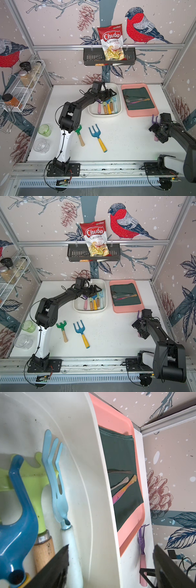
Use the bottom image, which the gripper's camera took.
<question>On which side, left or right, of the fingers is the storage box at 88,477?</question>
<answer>left</answer>
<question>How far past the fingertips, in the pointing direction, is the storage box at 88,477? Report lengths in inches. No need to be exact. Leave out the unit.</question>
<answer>4</answer>
